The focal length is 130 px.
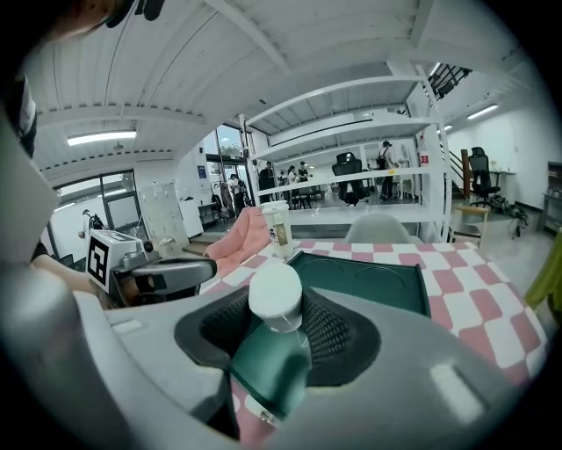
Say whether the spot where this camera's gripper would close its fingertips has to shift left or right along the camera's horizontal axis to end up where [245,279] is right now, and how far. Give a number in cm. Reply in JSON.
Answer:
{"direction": "left", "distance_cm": 8.8}

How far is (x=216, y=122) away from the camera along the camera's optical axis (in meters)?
2.250

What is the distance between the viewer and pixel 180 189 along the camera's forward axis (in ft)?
11.654

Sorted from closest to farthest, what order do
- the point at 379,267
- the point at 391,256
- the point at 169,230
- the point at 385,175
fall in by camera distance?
the point at 379,267 → the point at 391,256 → the point at 385,175 → the point at 169,230

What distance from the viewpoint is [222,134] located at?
512.9 cm

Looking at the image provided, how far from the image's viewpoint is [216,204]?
4.595 meters

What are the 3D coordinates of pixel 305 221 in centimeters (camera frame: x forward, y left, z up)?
(147.0, -31.4, 1.4)

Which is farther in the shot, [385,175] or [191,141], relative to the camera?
[191,141]

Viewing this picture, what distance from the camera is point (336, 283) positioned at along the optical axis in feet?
0.656

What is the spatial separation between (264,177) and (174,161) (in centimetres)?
333.0

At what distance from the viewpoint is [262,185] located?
236.7cm

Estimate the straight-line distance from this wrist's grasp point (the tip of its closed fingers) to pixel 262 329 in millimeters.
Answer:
169

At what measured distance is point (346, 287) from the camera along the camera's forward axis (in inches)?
7.24

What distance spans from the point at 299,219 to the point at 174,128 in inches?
132.46

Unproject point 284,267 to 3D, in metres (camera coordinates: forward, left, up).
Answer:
(0.099, -0.005, -0.035)

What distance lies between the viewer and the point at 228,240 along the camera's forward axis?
1.428 meters

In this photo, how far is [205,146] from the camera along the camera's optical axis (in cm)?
442.9

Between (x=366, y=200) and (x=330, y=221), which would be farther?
(x=366, y=200)

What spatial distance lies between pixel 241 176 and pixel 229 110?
4.164 meters

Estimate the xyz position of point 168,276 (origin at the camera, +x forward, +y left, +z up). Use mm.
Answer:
(124, 129, -64)

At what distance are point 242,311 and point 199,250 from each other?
10.516ft

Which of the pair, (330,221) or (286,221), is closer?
(286,221)

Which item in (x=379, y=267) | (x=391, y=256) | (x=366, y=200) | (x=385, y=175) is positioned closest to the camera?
(x=379, y=267)

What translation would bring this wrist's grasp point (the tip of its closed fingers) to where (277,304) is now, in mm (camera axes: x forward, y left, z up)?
(-25, -7, -3)

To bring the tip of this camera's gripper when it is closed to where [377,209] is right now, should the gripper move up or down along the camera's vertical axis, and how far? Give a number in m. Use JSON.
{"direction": "up", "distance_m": 0.200}

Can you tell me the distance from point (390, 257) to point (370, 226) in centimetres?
35.9

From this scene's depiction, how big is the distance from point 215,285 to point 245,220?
4.083ft
